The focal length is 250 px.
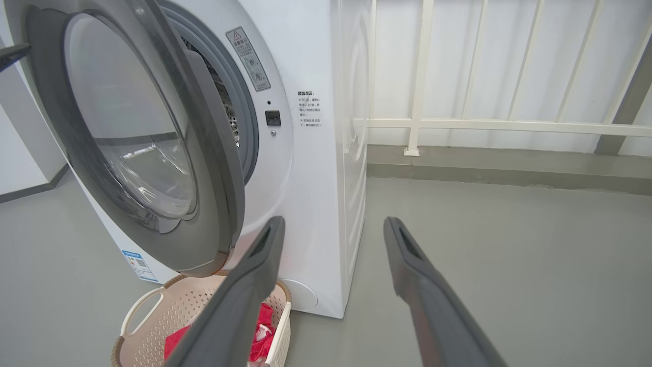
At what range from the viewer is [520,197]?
40.38 inches

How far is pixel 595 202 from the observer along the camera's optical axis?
95.5 cm

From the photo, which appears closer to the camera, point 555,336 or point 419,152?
point 555,336

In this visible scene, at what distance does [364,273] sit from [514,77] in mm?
1106

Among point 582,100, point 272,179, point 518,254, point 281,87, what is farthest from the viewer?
point 582,100

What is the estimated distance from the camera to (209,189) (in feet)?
0.876

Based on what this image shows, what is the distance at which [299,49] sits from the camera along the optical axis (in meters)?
0.306

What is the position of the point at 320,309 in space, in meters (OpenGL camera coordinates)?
(-0.013, -0.242, -0.576)

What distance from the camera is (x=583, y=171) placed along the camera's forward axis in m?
1.021

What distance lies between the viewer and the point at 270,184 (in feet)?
1.456

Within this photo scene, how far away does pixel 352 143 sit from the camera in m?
0.499

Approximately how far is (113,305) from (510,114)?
1.655 m

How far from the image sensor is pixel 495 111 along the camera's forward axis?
115.5cm

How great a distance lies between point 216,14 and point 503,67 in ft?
4.040

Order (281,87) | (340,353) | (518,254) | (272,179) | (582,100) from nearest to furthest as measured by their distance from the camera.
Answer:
(281,87) → (272,179) → (340,353) → (518,254) → (582,100)

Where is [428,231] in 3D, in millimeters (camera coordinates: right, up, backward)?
(362, -94, -878)

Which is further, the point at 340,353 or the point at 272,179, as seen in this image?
the point at 340,353

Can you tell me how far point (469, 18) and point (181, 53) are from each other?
1263 mm

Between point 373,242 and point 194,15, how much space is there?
0.721 m

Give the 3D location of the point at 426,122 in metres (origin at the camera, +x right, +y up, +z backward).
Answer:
(0.489, 0.402, -1.201)

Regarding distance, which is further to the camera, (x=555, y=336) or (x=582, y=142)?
(x=582, y=142)

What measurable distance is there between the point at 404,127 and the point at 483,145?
44.2 cm

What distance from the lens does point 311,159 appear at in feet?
1.240
